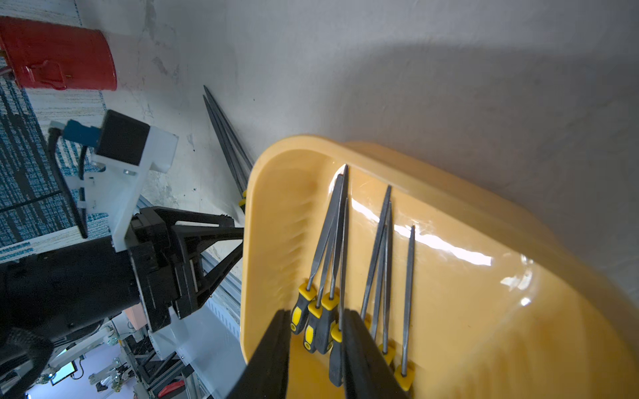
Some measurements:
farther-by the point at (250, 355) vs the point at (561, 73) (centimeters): 11.6
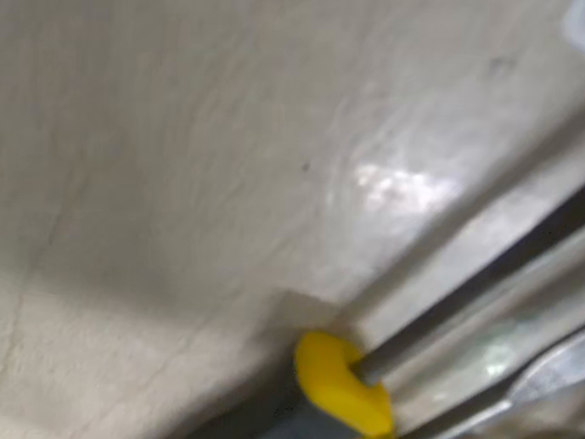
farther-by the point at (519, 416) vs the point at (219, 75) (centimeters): 3.5
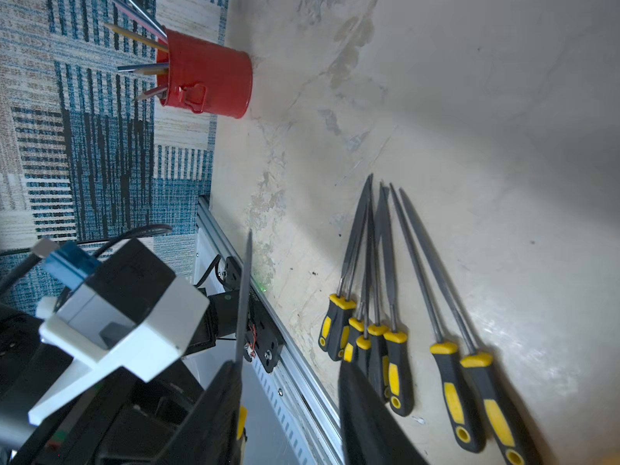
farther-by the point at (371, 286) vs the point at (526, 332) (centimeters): 8.5
